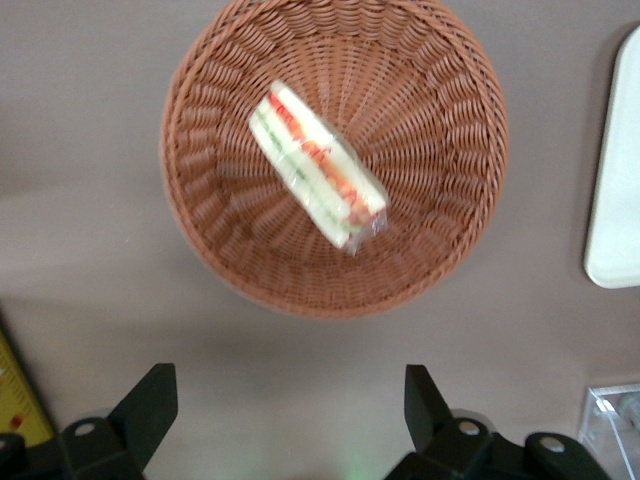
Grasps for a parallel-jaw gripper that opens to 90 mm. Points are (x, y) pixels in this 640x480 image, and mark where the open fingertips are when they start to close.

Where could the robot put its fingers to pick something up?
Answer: [[306, 221], [362, 155]]

